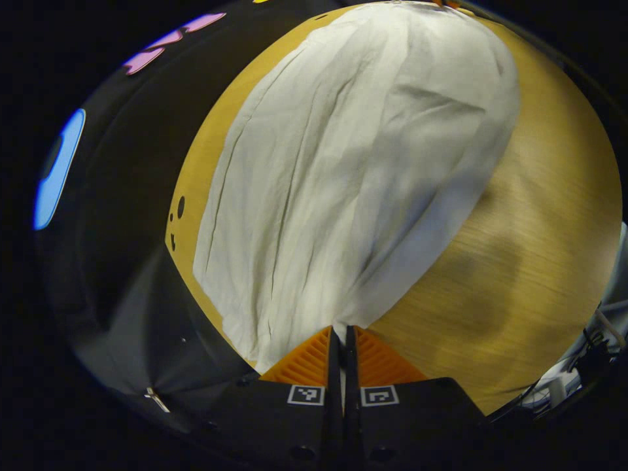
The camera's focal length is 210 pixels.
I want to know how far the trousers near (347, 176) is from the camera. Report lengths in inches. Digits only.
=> 5.9
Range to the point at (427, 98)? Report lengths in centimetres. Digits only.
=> 10.6
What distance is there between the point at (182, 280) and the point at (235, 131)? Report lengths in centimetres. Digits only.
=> 49.1
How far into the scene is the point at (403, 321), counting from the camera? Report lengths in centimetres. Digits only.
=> 11.7
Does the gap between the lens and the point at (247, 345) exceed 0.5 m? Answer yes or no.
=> No.
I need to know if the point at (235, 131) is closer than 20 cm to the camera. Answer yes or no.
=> No.
